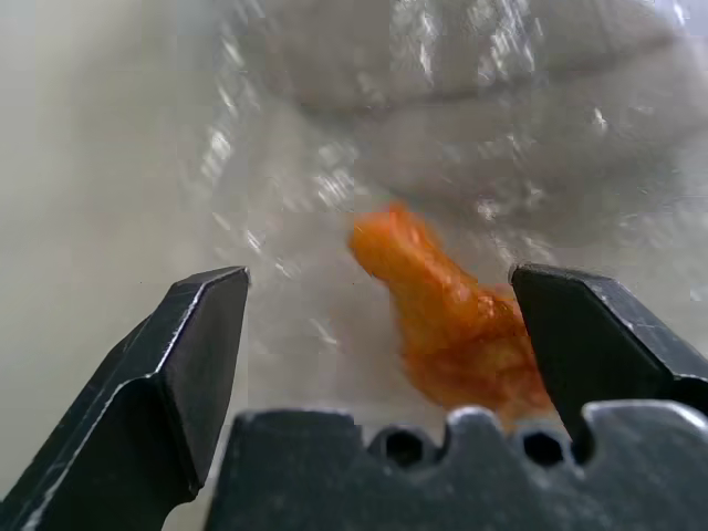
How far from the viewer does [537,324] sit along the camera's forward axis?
0.089 meters

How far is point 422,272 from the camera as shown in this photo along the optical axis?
0.098m

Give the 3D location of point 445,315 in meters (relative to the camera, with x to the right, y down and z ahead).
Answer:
(0.022, 0.011, 0.098)

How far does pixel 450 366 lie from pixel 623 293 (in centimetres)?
4.3

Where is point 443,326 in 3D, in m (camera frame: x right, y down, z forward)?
(0.022, 0.014, 0.099)

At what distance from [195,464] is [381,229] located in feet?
0.208

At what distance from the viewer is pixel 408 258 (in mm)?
99

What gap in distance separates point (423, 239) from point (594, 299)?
42 millimetres

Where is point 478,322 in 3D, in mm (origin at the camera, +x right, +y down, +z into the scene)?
(28, 13, 95)

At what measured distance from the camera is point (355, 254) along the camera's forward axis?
11.1cm

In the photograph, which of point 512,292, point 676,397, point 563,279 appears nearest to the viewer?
point 676,397

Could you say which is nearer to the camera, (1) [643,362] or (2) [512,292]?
(1) [643,362]

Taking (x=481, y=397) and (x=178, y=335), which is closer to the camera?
(x=178, y=335)

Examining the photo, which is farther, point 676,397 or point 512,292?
point 512,292

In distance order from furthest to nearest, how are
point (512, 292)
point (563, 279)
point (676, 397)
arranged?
1. point (512, 292)
2. point (563, 279)
3. point (676, 397)

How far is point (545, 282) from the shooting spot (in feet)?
0.281

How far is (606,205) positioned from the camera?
125 mm

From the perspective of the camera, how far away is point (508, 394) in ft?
0.317

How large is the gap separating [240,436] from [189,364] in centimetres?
1.9

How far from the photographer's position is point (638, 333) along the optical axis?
6.2cm

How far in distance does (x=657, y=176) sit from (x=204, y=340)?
0.436ft

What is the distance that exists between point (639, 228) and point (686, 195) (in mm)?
18

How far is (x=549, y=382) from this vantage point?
0.281ft
